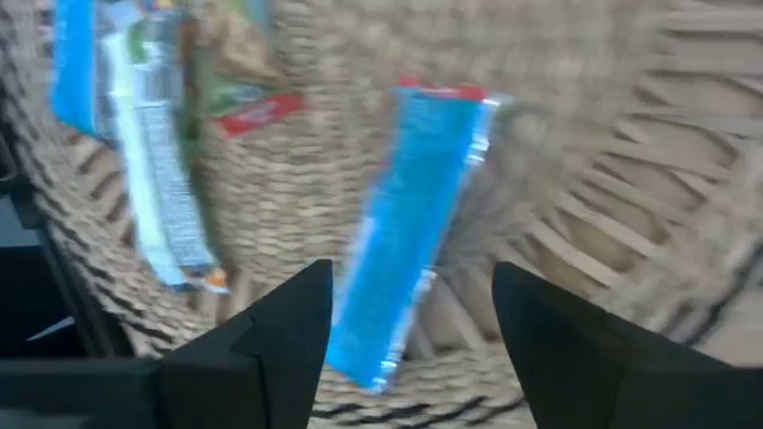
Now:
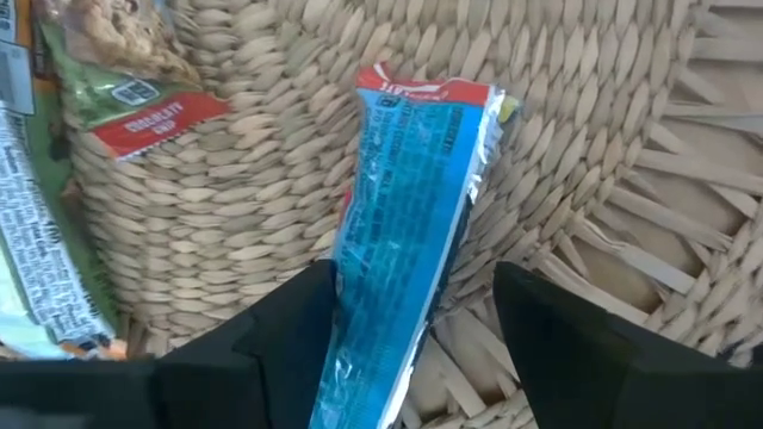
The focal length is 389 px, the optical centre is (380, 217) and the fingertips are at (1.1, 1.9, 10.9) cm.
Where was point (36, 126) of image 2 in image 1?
[182, 117]
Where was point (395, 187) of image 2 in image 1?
[417, 162]
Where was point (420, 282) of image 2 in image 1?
[428, 239]
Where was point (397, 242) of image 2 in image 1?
[412, 209]
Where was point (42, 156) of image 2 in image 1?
[184, 137]
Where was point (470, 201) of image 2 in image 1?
[471, 178]
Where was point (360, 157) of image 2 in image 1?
[395, 142]
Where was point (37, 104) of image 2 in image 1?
[184, 102]
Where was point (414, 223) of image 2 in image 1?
[426, 193]
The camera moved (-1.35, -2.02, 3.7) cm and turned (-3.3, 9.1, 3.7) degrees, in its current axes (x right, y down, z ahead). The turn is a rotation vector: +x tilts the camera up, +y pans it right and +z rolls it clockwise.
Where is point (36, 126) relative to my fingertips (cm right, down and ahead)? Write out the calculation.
In image 1: (182, 117)
Lens distortion: small
Without the rotation = (182, 117) rotated by (3.3, -9.1, -3.7) degrees = (84, 98)
Disparity in x = 84 − 36 = 48 px
Pixels from centre = 84 − 380 = -296 px
Depth = (focal length × move right − pixels from centre × move ahead) / disparity = (389 × (-1.35) − (-296) × 3.7) / 48 = (-525.15 − (-1095.2)) / 48 = 570.05 / 48 = 11.9 cm
Right of the camera ≈ -10.7 cm
Down from the camera ≈ -2.8 cm
Offset = (right, down, depth) − fingertips = (-10.7, -2.8, 11.9) − (1.1, 1.9, 10.9) = (-11.8, -4.7, 1.0) cm
Would closing now pinch that exact spot? no
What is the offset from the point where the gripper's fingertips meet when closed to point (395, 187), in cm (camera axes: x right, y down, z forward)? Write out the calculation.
In image 1: (417, 162)
Lens distortion: small
Without the rotation = (417, 162) rotated by (3.3, -9.1, -3.7) degrees = (351, 139)
Disparity in y = 139 − 187 = -48 px
Pixels from centre = 139 − 217 = -78 px
Depth = (focal length × move down − pixels from centre × move ahead) / disparity = (389 × (-2.02) − (-78) × 3.7) / (-48) = (-785.78 − (-288.6)) / (-48) = -497.18 / (-48) = 10.4 cm
Right of the camera = (x − centre x) × depth / focal length = (395 − 380) × 10.4 / 389 = 0.4 cm
Down from the camera = (y − centre y) × depth / focal length = (187 − 217) × 10.4 / 389 = -0.8 cm
Offset = (right, down, depth) − fingertips = (0.4, -0.8, 10.4) − (1.1, 1.9, 10.9) = (-0.7, -2.7, -0.5) cm
Would closing now pinch that exact spot? no
